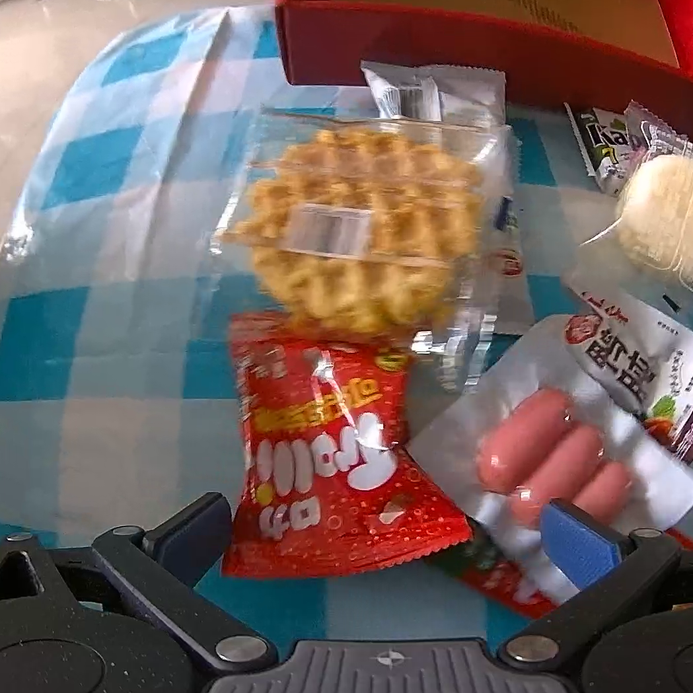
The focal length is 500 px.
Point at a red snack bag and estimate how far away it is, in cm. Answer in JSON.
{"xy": [333, 499], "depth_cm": 14.8}
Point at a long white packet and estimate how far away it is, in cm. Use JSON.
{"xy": [668, 487], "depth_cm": 15.6}
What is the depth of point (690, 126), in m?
0.228
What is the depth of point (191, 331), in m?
0.186
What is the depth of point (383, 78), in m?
0.197
